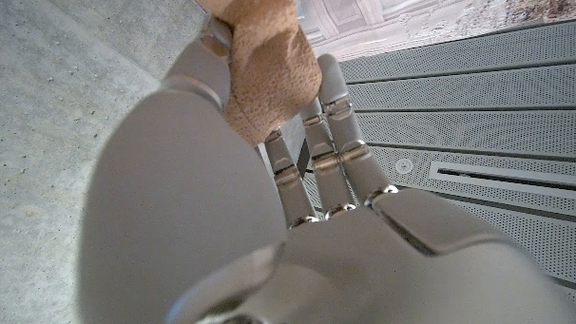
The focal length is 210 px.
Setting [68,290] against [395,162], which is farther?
[395,162]

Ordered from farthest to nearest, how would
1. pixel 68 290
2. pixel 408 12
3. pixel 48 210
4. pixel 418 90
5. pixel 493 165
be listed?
pixel 418 90 > pixel 493 165 > pixel 68 290 > pixel 48 210 > pixel 408 12

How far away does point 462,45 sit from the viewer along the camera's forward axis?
3.758 feet

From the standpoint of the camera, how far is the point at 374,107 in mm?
1267

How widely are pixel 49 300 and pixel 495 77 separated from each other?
5.811 feet

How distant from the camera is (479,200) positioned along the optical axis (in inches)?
34.91

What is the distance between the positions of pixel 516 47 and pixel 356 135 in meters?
1.413

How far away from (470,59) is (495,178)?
0.566 m

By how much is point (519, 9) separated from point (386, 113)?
872 mm

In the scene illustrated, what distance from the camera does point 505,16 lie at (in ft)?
1.230

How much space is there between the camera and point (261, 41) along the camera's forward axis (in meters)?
0.104

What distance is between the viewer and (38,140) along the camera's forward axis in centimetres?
47.2

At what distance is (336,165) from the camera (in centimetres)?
12.1

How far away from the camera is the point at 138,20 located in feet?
2.022

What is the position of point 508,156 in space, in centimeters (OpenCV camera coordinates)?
(87.8, -1.9, 89.3)

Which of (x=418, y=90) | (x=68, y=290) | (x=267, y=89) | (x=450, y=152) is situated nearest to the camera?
(x=267, y=89)

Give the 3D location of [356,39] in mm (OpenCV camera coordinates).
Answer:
(151, -248, 486)

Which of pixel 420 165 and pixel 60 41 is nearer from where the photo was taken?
pixel 60 41

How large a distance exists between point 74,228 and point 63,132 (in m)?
0.235

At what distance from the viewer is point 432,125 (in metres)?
1.073

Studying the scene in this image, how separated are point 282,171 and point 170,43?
771mm

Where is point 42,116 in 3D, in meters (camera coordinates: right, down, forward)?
(-0.581, -0.099, 0.475)

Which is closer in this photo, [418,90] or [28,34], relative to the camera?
[28,34]
